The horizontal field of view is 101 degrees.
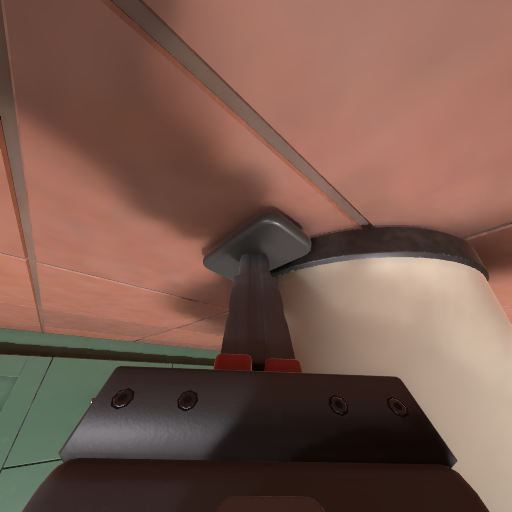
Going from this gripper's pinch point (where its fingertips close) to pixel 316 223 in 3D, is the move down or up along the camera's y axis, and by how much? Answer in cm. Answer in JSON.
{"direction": "up", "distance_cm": 3.1}

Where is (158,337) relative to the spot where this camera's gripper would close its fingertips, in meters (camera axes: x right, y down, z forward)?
(-0.336, 0.276, 0.554)

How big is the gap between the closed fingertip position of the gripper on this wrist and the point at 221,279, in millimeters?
103

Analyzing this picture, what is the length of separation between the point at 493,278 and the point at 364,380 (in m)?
0.295

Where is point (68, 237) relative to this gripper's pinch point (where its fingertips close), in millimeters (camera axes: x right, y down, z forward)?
(-166, -23, 18)

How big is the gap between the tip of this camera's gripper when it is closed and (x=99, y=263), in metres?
0.182

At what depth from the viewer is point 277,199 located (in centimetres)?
13.9

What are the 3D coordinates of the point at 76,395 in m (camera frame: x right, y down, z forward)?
(-0.579, 0.450, 0.672)

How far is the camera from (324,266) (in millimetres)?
158

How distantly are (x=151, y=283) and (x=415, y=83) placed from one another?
30.1 centimetres

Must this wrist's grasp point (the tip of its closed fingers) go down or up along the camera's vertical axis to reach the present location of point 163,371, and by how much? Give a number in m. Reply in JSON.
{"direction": "down", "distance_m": 0.025}

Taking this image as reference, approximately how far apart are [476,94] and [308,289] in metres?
0.126

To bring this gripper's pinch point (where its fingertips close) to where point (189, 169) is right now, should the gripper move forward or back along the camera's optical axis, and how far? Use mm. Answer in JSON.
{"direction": "back", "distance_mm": 48}

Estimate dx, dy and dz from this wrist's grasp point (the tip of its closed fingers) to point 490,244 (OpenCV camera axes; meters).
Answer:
(0.200, -0.016, 0.008)

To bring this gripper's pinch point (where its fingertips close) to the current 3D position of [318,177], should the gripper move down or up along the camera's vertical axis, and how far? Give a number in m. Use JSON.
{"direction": "up", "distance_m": 0.053}

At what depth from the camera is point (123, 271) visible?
247 mm

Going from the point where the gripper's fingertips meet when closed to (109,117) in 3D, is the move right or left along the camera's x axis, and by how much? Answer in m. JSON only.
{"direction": "left", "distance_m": 0.066}

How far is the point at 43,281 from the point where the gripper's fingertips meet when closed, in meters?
0.311

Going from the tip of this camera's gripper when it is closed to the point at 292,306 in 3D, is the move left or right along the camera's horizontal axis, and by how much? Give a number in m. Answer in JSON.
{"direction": "right", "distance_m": 0.029}

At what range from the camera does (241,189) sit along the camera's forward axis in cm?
13.2
